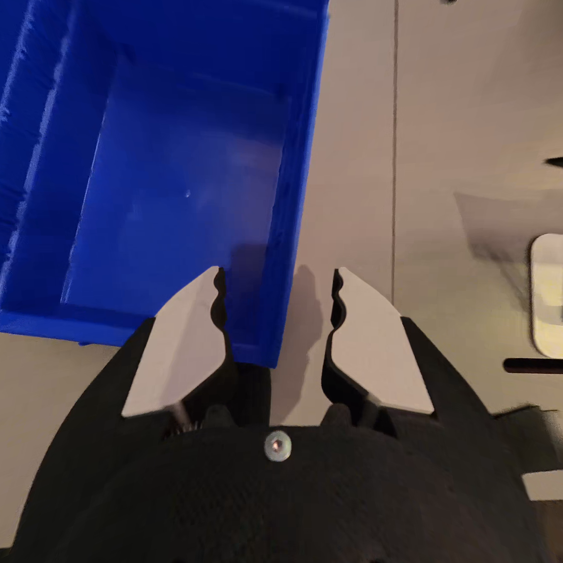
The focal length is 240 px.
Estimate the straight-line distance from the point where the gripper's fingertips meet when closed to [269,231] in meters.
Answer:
0.114

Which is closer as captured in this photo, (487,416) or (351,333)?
(487,416)

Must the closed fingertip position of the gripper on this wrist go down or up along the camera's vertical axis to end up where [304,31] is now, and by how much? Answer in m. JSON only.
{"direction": "up", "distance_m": 0.202}

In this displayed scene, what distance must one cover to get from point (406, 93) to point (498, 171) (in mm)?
166

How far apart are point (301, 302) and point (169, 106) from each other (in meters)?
0.247

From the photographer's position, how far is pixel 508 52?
34.5 centimetres

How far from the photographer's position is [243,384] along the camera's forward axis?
228 mm

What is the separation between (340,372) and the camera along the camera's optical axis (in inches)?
2.77

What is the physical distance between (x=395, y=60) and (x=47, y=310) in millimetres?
481

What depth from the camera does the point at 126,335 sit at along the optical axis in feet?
0.573

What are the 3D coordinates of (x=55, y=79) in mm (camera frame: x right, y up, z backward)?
(-179, 160, -187)

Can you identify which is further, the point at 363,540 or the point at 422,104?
the point at 422,104

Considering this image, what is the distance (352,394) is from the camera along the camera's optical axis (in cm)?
6.7

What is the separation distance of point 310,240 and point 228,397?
0.205 metres

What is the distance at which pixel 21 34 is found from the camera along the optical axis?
16.1cm

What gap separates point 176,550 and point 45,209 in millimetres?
257

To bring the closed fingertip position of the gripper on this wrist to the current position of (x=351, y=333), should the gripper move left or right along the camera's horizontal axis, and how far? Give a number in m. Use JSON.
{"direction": "right", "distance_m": 0.027}

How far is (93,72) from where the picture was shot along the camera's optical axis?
0.218 metres

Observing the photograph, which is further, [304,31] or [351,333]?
[304,31]

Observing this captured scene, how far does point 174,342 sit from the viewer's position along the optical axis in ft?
0.263

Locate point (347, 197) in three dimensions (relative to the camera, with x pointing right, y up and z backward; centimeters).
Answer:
(7.4, 9.5, -26.8)

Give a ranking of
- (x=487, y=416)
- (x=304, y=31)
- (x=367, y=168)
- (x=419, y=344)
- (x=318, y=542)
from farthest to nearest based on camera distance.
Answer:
1. (x=367, y=168)
2. (x=304, y=31)
3. (x=419, y=344)
4. (x=487, y=416)
5. (x=318, y=542)

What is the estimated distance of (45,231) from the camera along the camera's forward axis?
0.644 ft

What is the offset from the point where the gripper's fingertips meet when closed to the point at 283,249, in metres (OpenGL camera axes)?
(0.003, 0.016, -0.020)

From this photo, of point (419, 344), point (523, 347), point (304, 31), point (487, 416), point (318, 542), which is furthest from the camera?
point (523, 347)

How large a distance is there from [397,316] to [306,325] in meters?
0.165

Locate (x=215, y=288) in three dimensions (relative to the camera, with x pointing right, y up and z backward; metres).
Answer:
(-0.030, -0.003, -0.108)
